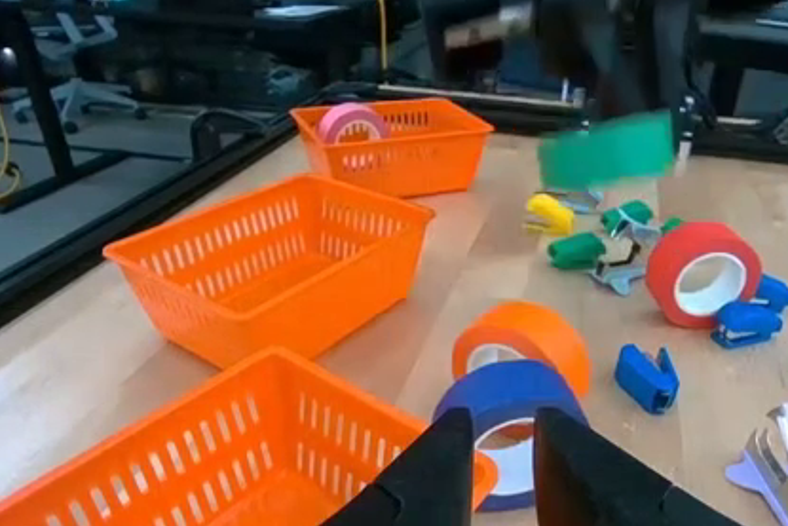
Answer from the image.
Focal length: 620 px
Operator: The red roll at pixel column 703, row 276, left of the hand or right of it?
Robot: Easy: right.
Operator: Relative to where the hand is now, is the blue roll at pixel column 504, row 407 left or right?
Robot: Right, I think.
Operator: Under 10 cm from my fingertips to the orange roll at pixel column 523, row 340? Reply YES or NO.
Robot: NO.
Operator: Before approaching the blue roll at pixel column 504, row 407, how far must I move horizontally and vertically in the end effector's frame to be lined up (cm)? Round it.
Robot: To center the blue roll at pixel column 504, row 407 on the tool axis, the gripper moves 1 cm right and 5 cm down.
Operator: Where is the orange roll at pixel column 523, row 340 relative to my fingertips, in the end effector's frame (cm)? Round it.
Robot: Shift 2 cm right, 4 cm down and 15 cm forward.
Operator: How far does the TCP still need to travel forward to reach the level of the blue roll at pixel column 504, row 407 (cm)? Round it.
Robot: Roughly 11 cm ahead of the tips.
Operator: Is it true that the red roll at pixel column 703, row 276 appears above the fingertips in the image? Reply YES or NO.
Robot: YES.
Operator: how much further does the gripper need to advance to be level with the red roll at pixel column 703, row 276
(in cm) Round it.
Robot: 25 cm from the fingertips.
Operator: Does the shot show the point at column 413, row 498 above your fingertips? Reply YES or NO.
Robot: NO.
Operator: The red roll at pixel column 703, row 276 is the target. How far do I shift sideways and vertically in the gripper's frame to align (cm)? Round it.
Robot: To center the red roll at pixel column 703, row 276 on the tool axis, the gripper moves 14 cm right and 4 cm down.
